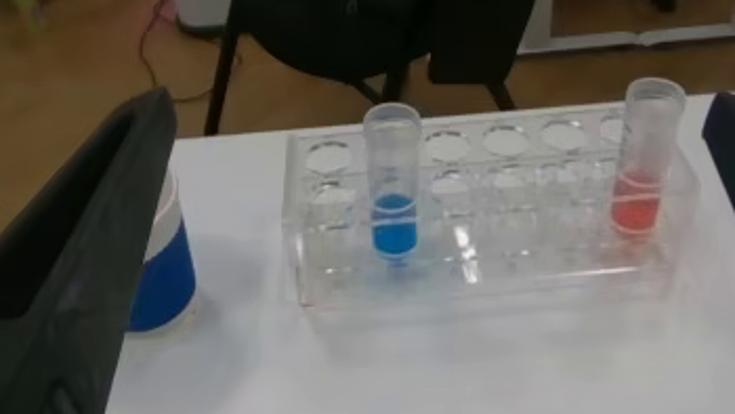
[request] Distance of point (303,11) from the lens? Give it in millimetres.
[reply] 1058 mm
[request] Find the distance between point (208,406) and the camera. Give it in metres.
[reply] 0.384 m
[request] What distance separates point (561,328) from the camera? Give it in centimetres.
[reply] 39.9 cm
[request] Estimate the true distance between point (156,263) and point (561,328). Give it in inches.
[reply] 9.2 in
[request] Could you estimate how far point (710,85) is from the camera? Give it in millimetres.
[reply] 1694 mm
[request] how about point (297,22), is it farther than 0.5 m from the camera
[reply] yes
